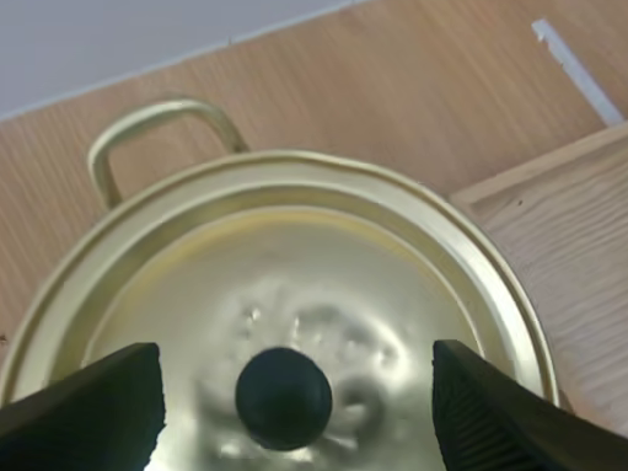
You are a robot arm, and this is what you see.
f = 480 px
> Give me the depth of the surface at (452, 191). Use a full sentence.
The surface at (452, 191) sits 25.6 cm from the camera.
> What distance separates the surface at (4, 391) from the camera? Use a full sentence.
Measured from the camera, the surface at (4, 391) is 15.2 cm away.
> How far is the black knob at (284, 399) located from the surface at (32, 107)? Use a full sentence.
The vector from the black knob at (284, 399) to the surface at (32, 107) has a length of 23.7 cm.
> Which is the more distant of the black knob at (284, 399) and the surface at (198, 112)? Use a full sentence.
Of the black knob at (284, 399) and the surface at (198, 112), the one sitting further away is the surface at (198, 112).
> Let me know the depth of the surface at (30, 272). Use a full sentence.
Along the camera's viewing axis, the surface at (30, 272) is 23.9 cm out.
